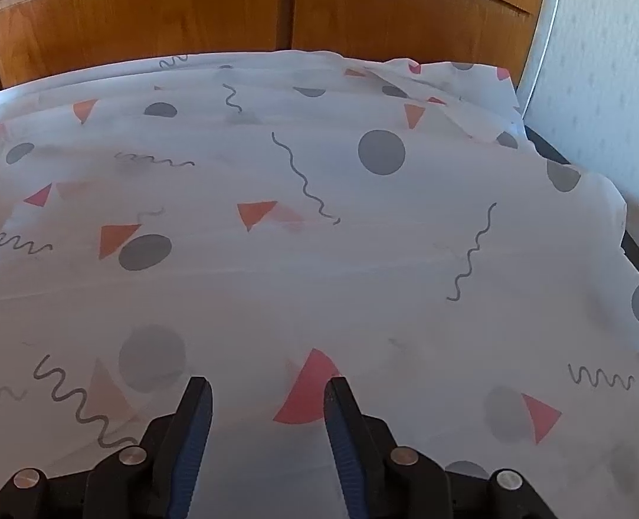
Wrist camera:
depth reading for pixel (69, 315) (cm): 14.6
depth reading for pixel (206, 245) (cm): 19.1
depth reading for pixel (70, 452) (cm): 10.1
